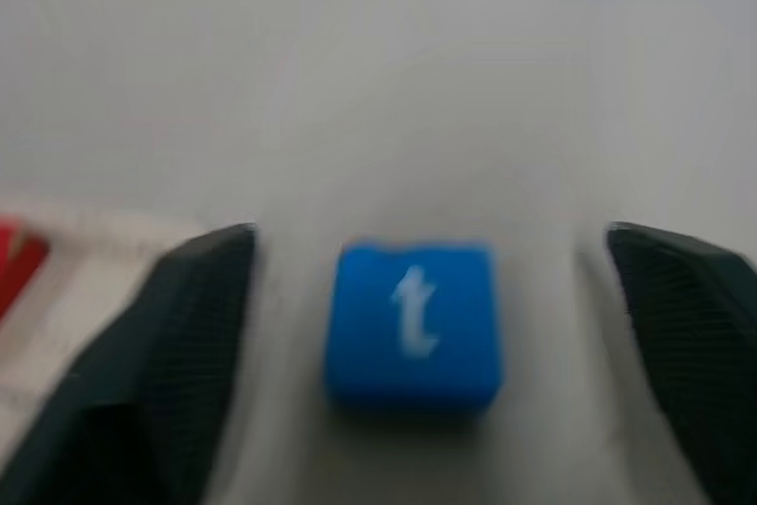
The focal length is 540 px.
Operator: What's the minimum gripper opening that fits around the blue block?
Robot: Around 2.9 centimeters
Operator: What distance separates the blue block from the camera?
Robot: Around 9.1 centimeters
